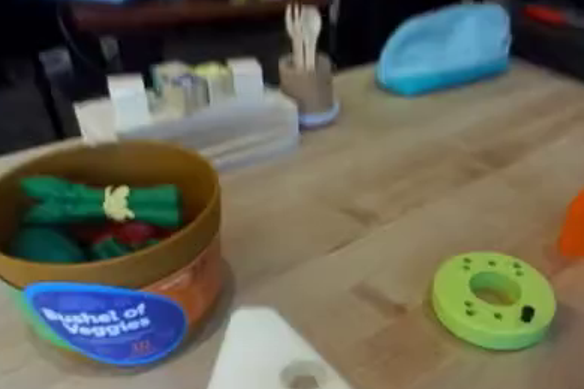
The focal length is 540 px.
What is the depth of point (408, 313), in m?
0.40
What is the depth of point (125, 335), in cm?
31.6
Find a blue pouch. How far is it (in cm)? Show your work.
Location: (445, 50)
Edge pixels: (434, 11), (452, 86)
Size in the image = √((452 − 434)² + (86 − 11)²) = 77 px
Real size ≈ 9.8 cm
Distance = focal length × real size ÷ size in the image = 540 × 9.8 ÷ 77 = 68.7 cm
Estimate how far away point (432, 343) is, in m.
0.38
